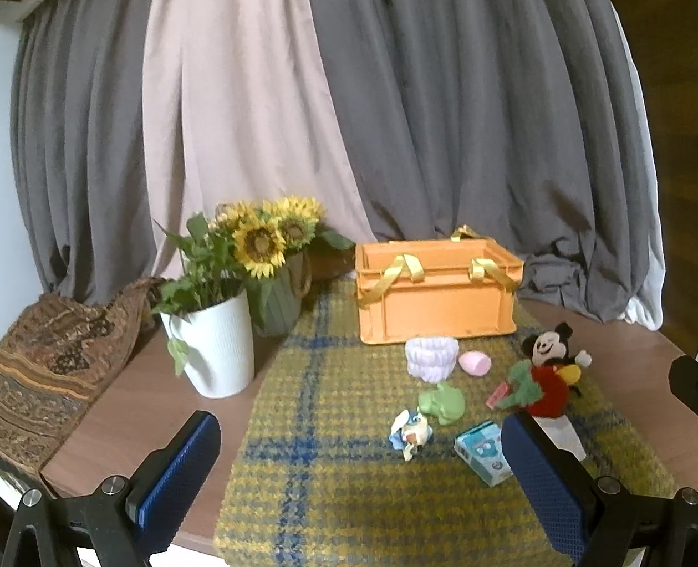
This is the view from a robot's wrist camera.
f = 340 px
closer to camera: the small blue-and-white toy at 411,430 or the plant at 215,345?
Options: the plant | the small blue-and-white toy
the small blue-and-white toy
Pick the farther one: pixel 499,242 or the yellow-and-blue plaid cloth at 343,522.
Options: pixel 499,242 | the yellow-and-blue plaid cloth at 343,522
pixel 499,242
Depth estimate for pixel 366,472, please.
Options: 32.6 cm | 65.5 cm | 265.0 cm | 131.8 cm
32.6 cm
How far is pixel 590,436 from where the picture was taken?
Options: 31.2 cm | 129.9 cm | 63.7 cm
31.2 cm
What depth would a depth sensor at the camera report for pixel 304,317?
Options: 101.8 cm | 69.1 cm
69.1 cm
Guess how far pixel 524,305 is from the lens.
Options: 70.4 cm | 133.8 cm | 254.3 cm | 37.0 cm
70.4 cm
